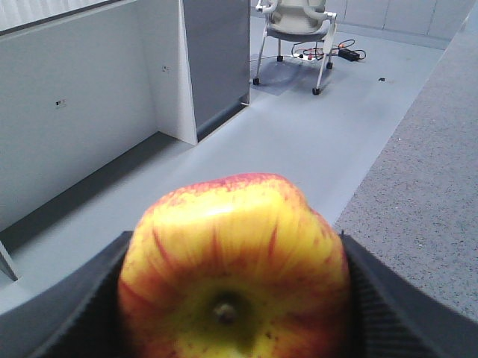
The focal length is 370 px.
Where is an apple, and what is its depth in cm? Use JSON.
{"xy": [234, 271], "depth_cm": 8.9}
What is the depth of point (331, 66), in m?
3.199
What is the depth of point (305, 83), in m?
2.966
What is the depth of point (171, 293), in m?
0.091
